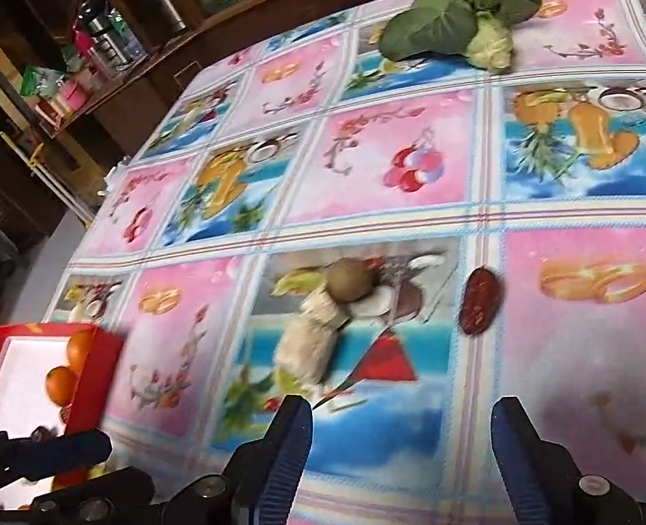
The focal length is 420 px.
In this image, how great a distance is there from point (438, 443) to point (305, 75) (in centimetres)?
39.7

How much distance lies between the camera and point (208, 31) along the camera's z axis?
124.5 centimetres

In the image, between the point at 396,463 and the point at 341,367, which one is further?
the point at 341,367

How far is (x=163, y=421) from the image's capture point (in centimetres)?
23.6

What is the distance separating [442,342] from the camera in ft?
0.593

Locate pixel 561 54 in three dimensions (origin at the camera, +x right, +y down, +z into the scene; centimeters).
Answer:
(18.7, -17.9, 27.4)

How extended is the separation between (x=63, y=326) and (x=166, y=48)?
4.463 feet

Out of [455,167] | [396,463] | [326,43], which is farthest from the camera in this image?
[326,43]

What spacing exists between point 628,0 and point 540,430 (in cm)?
38.9

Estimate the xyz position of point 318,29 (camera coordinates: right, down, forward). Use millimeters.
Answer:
(-16, -282, 455)

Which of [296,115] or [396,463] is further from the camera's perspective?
[296,115]

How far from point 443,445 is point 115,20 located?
1.885 m

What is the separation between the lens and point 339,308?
8.02 inches

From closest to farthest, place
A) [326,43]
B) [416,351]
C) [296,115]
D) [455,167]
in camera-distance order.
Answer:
[416,351]
[455,167]
[296,115]
[326,43]

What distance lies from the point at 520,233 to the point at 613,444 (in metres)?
0.114

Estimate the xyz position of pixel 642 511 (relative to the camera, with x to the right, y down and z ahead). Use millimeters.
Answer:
(63, 50, 55)

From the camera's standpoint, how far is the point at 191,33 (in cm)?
127.6

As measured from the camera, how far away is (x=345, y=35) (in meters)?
0.420

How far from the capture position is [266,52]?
19.67 inches

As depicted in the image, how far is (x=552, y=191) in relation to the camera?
200 millimetres

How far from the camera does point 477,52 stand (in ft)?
0.932

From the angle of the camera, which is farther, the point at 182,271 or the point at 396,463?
the point at 182,271

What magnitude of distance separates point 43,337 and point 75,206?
192.2 centimetres
